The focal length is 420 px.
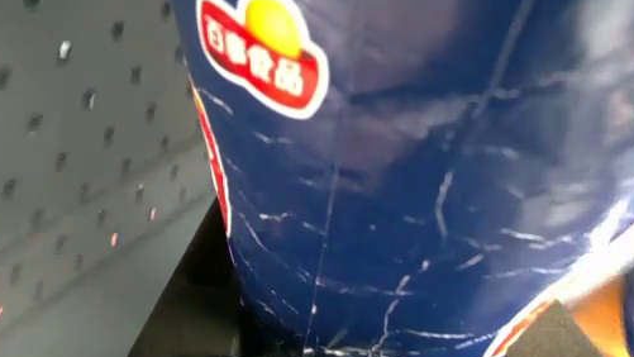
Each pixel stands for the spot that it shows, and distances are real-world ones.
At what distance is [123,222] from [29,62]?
0.385 feet

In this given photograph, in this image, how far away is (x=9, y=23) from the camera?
147mm

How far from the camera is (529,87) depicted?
0.116 ft

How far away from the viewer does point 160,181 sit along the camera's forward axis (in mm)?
258

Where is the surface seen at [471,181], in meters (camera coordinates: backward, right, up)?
(-0.042, 0.015, 0.000)

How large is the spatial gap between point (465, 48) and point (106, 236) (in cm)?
25.9

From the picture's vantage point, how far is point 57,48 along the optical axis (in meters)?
0.165

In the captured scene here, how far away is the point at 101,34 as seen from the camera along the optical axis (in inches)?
6.88

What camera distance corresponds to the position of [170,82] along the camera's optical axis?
0.717 ft

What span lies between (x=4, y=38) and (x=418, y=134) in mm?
170

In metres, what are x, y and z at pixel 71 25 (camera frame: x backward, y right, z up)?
(-0.164, -0.096, 0.060)

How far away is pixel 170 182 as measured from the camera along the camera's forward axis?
0.868 feet

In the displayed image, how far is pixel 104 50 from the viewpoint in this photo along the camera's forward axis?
0.180 m

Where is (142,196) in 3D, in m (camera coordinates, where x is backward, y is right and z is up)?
(-0.252, -0.105, -0.011)

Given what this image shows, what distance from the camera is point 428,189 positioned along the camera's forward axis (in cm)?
4.3

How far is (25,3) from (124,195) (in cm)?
11.9
